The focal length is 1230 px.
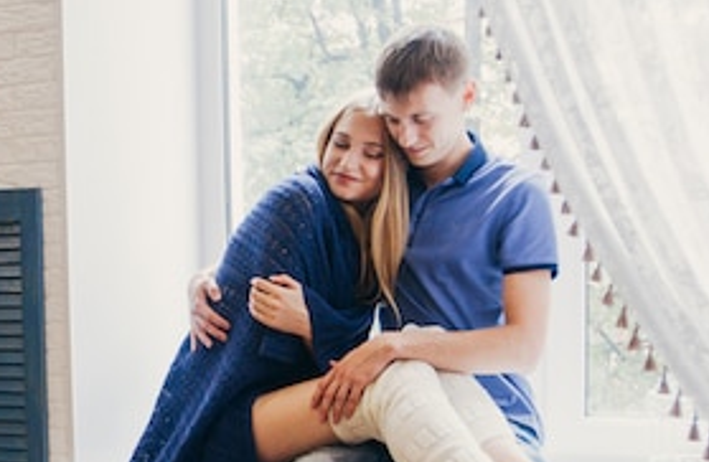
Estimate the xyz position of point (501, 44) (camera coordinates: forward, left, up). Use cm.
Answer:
(198, -22, 29)

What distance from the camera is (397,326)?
2291 millimetres

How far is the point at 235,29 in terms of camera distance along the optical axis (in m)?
2.87

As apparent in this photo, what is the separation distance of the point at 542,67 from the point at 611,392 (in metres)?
0.90

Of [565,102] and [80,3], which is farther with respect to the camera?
[80,3]

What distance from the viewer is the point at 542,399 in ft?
8.59

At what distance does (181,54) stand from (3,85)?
1.59ft

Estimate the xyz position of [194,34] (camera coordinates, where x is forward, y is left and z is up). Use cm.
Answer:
(286, 37, 45)

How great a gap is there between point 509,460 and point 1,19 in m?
1.33

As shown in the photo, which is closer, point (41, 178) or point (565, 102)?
point (565, 102)

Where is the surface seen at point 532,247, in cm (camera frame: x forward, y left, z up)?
(219, -30, -3)

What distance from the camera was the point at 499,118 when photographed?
265 cm

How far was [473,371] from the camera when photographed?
212 centimetres

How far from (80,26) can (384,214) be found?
742 mm

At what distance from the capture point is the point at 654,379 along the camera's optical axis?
2.59 meters

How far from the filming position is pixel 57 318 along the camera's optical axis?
241cm

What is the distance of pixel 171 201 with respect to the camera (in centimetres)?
275

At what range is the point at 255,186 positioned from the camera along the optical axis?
113 inches

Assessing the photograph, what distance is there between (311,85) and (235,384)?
888 millimetres

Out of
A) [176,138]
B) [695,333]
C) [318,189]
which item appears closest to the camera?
[695,333]

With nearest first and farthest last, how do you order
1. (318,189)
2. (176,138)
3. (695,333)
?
(695,333) < (318,189) < (176,138)

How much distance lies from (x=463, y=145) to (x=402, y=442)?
0.61m

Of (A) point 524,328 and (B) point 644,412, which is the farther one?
(B) point 644,412
